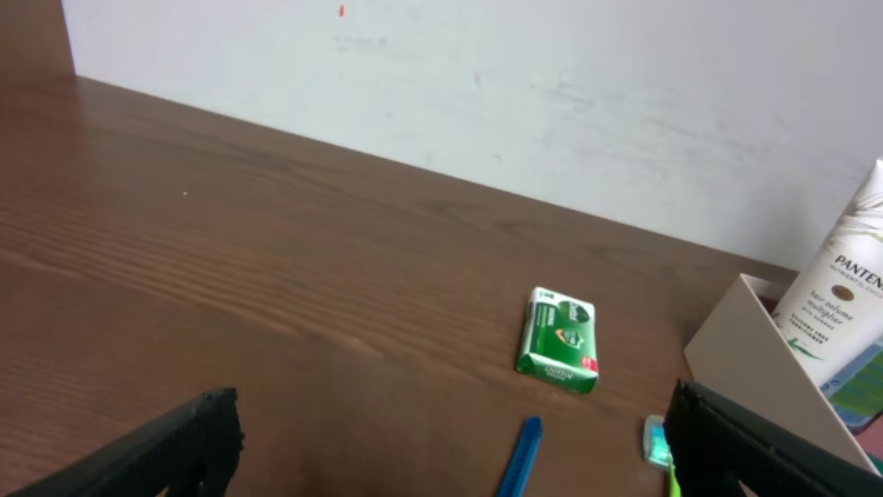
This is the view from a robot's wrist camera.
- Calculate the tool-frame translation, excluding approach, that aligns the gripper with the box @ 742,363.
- The sideways and vertical offset from the gripper's axis to the box @ 742,363 is 219 mm to the right and 146 mm down.
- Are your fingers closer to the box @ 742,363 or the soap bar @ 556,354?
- Looks like the soap bar.
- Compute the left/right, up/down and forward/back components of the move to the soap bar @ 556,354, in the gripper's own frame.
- Go 83 mm to the right, 143 mm down and 192 mm forward.
